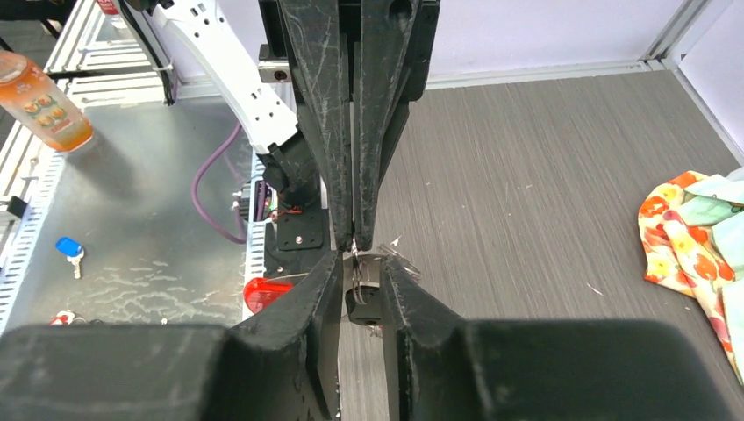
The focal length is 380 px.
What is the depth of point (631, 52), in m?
0.816
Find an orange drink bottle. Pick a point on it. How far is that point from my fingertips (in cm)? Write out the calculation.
Where the fingertips would meet: at (359, 261), depth ≈ 14.9 cm
Orange drink bottle: at (34, 101), depth ≈ 58.2 cm
Forward = object depth - fingertip depth = 58.2 - 14.9 = 43.3 cm
Right of the fingertips ≈ -51.3 cm
Down from the fingertips ≈ -19.5 cm
Distance = sqrt(forward^2 + right^2 + down^2) = sqrt(43.3^2 + (-51.3)^2 + (-19.5)^2) = 69.9 cm
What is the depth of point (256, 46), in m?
0.716
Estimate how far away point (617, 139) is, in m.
0.671
